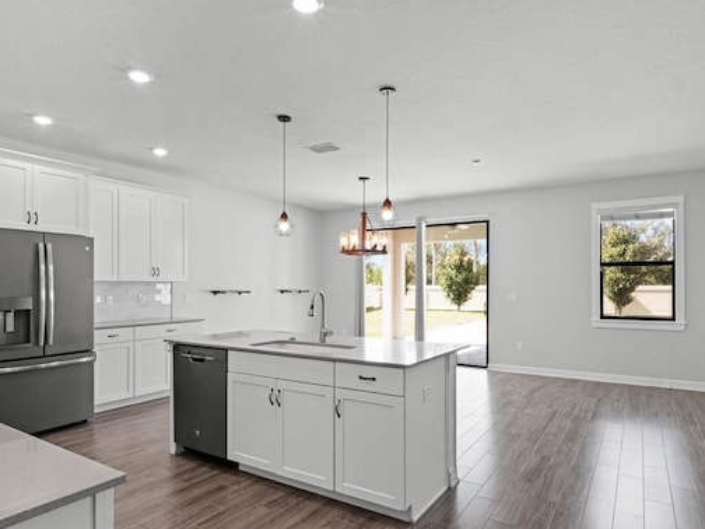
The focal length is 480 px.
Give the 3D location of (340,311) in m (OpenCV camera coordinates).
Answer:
(-0.21, 0.85, 8.46)

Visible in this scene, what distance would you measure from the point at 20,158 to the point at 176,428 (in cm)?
261

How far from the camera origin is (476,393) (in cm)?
549

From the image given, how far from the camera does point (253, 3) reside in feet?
7.74

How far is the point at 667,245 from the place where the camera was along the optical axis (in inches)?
232

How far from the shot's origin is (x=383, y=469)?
100 inches

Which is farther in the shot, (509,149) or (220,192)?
(220,192)

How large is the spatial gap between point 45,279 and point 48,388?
930 mm

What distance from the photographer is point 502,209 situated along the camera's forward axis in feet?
22.7

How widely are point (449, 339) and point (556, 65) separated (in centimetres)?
610

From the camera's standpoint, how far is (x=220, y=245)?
6626 mm

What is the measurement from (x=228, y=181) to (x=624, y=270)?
525 cm

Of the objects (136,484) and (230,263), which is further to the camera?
(230,263)

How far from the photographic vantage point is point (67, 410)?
4.15m

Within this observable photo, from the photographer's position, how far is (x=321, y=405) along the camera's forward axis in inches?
110

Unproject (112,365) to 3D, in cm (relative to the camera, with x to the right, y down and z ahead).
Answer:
(-240, 102, 473)

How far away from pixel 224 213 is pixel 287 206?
1443 millimetres

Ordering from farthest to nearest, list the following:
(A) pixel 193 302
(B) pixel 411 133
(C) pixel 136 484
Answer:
(A) pixel 193 302
(B) pixel 411 133
(C) pixel 136 484

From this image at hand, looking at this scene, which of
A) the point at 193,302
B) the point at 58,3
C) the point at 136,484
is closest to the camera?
the point at 58,3

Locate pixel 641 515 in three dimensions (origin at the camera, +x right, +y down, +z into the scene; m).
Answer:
(1.61, 1.40, 2.58)

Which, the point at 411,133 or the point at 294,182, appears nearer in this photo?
the point at 411,133

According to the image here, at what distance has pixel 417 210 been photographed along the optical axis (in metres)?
7.66

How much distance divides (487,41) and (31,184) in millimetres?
3805
